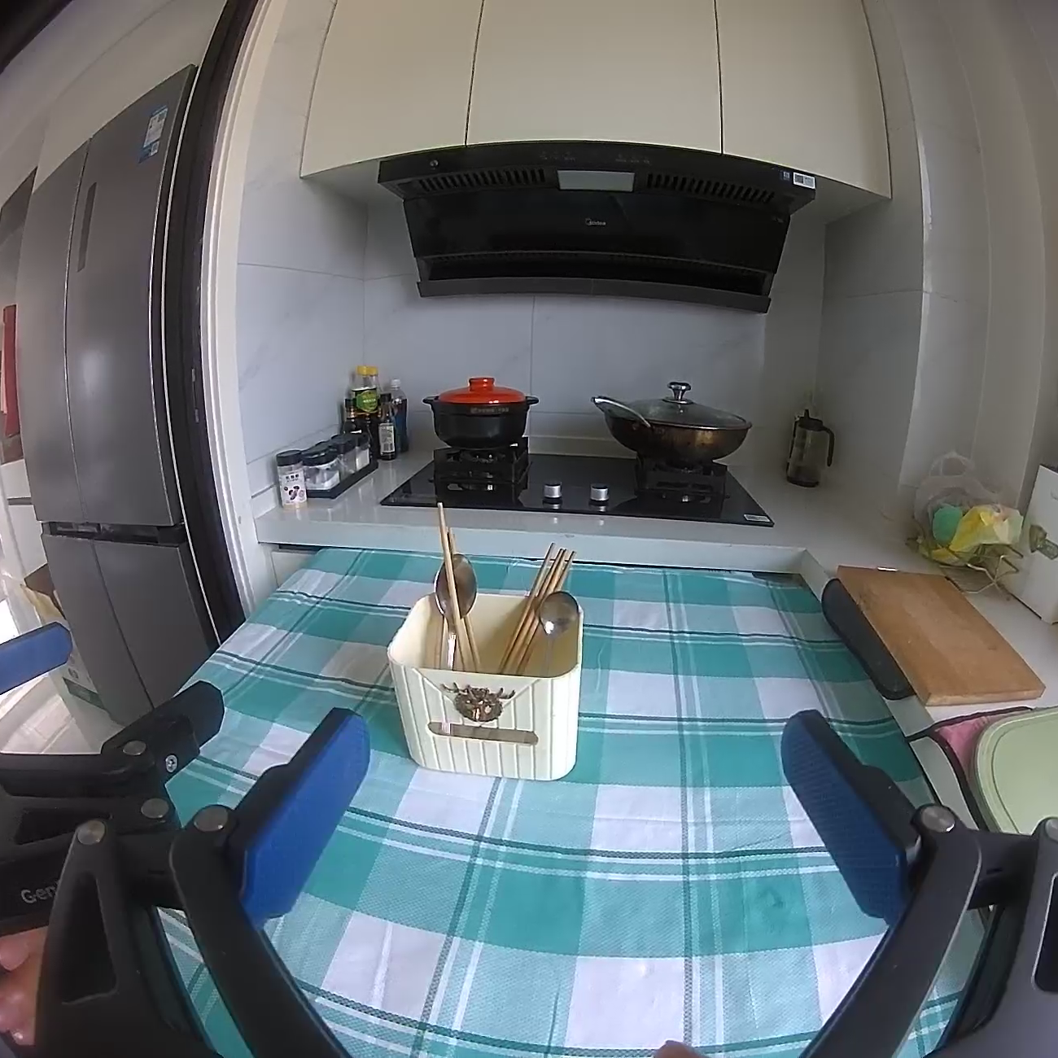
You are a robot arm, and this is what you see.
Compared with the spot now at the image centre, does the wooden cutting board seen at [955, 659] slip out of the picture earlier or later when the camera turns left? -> Earlier
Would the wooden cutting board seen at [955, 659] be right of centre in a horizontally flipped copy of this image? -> No
